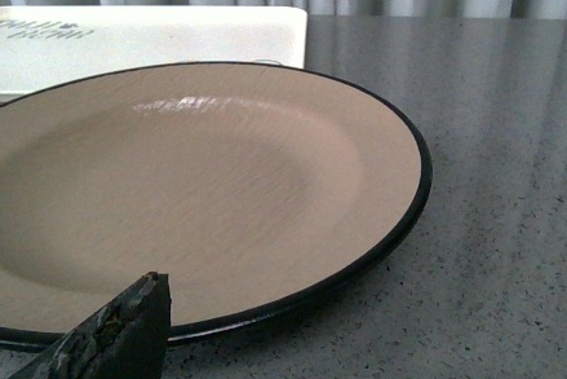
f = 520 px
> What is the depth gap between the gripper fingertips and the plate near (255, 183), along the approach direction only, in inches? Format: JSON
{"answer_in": 5.9}
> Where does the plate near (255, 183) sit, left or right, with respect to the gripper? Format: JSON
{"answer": "left"}
